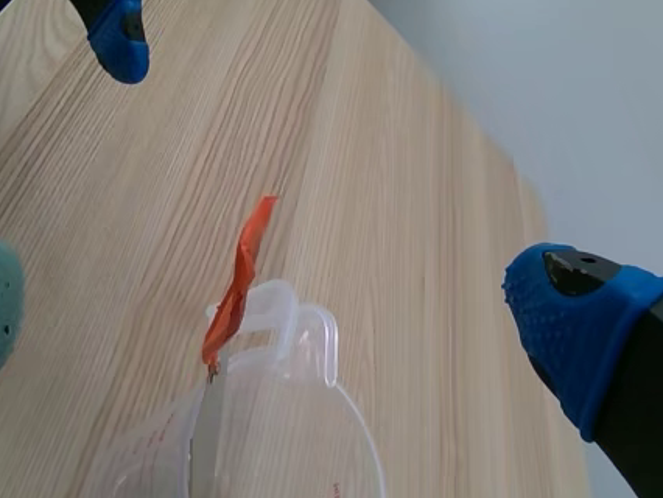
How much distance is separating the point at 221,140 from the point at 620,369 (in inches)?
13.17

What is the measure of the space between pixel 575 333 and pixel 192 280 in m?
0.257

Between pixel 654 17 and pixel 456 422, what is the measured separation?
0.742 m

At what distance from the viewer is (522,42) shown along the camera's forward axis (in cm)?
100.1

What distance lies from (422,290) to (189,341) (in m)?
0.239

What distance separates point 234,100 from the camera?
41.9 centimetres

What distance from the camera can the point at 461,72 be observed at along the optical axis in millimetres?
1070

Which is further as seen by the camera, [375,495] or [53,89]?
[53,89]

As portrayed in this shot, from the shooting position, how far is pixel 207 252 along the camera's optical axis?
0.343 meters

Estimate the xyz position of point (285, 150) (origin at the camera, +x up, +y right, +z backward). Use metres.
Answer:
(0.071, -0.033, -0.440)

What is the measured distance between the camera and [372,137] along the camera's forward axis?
543mm

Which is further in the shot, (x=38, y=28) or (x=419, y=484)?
(x=419, y=484)

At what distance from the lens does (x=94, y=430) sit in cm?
25.5

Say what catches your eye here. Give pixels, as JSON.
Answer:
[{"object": "orange tag", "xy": [238, 279]}]

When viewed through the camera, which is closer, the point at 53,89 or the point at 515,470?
the point at 53,89

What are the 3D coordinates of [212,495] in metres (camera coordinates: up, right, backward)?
(-0.115, -0.056, -0.282)

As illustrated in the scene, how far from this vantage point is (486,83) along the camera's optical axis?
104.3cm

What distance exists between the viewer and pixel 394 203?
52.3 centimetres
